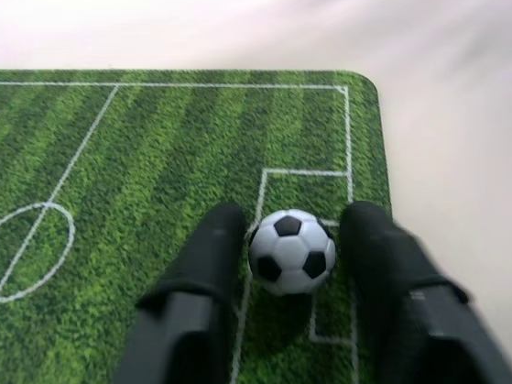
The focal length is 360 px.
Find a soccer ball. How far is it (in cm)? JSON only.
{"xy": [290, 244], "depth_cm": 8.3}
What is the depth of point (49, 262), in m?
0.114
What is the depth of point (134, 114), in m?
0.156
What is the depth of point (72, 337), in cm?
9.8
